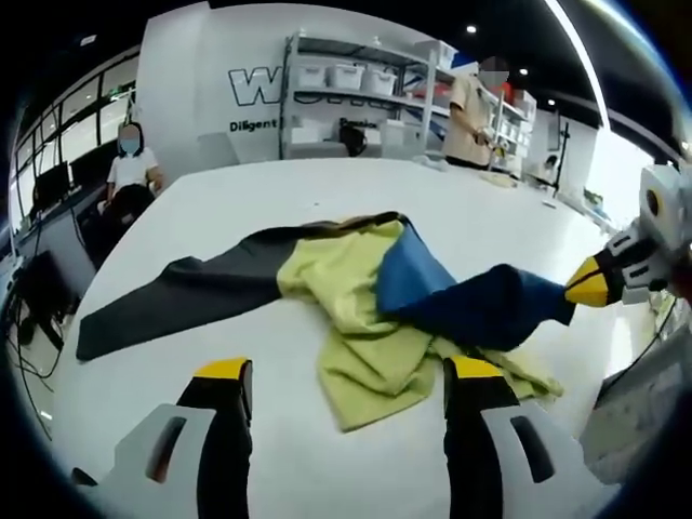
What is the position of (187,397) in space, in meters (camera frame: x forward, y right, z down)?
(0.061, -0.065, 0.055)

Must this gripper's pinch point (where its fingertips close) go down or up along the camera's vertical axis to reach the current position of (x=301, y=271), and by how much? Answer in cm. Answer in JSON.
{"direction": "up", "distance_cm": 3.6}

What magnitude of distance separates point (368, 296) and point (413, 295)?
0.05 metres

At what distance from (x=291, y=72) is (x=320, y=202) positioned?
5.737 feet

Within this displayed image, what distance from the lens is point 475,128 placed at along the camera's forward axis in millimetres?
1164

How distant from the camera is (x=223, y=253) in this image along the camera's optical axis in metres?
0.30

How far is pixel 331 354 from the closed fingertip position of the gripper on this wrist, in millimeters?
75

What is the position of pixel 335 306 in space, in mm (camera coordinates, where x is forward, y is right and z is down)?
(210, -15, 44)

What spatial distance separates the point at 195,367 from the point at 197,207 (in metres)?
0.44

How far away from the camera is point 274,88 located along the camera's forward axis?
6.091 feet

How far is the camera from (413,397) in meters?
0.16

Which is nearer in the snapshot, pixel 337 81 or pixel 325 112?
pixel 337 81

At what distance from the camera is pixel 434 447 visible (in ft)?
0.40

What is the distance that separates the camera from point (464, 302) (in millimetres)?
179

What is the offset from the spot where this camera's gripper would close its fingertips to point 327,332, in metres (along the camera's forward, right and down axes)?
(0.090, -0.021, 0.020)

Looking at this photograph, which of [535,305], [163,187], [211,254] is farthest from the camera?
[163,187]

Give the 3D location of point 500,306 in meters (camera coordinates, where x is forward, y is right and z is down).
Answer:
(0.163, 0.126, 0.040)

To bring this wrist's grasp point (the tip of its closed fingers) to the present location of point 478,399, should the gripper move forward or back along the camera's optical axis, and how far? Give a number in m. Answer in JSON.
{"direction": "back", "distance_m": 0.057}

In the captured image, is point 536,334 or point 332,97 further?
point 332,97

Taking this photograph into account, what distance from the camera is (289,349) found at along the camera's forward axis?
193mm

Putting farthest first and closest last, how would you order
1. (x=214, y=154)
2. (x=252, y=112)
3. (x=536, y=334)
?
(x=252, y=112), (x=214, y=154), (x=536, y=334)

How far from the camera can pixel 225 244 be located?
0.33 metres

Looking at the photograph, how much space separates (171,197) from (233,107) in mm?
2011

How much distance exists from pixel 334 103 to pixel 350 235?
2.58 meters

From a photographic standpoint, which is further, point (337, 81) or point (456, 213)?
point (337, 81)

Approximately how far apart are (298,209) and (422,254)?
275 millimetres

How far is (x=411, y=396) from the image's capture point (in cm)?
16.1
